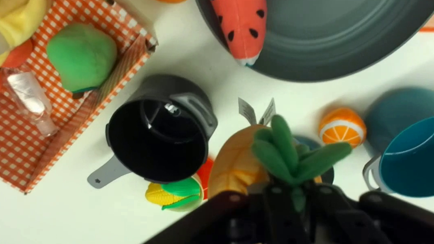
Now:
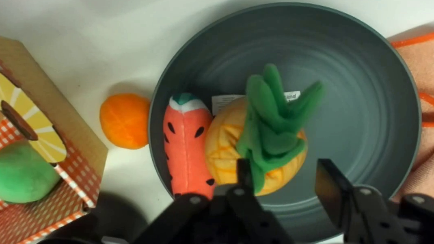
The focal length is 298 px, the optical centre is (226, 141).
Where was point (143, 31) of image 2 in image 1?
out of view
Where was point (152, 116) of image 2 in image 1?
out of view
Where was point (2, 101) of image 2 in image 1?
out of view
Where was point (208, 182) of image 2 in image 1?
[258, 13]
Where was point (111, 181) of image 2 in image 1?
[163, 59]
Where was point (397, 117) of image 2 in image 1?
out of view
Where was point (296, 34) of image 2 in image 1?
out of view
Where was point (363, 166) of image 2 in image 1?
out of view
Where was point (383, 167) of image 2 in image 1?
out of view
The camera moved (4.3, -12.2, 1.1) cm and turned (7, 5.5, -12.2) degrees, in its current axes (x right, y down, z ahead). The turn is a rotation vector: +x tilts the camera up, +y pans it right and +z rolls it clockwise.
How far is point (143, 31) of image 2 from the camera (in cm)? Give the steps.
Match in image 1: out of view, so can't triangulate
Depth by eye: about 28.1 cm
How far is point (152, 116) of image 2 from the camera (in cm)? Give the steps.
Match in image 1: out of view, so can't triangulate
Depth by eye: about 27.8 cm
